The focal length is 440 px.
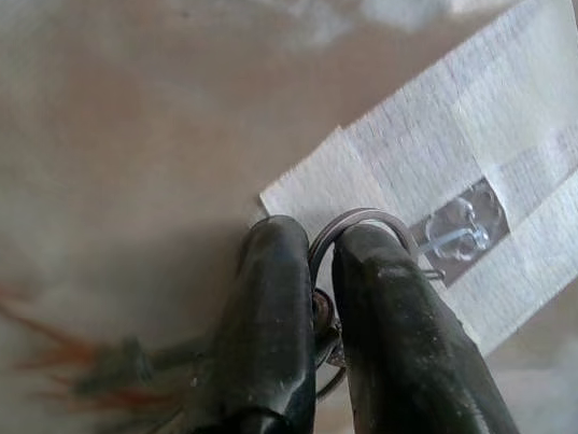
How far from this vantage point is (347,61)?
0.362 feet

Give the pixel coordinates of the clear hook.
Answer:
(461, 229)

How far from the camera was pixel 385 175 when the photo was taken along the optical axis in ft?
0.41

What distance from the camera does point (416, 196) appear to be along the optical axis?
130mm

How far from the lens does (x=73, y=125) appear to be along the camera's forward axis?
0.10m

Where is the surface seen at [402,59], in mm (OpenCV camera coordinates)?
(29, -41, 115)

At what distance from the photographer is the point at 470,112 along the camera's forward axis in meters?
0.13

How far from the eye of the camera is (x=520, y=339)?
0.560 ft

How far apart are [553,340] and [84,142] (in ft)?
0.61

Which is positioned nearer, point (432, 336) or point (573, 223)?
point (432, 336)

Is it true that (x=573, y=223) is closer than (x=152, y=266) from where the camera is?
No

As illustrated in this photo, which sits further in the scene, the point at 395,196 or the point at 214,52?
the point at 395,196

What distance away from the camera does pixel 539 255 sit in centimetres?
15.6

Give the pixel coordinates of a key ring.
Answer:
(364, 213)

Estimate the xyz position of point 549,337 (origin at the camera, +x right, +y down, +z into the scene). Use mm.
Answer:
(105, 49, 176)

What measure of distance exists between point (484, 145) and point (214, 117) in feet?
0.27

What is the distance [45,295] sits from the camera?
10.8 centimetres

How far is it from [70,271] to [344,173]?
0.250 ft

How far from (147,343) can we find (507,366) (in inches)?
5.55
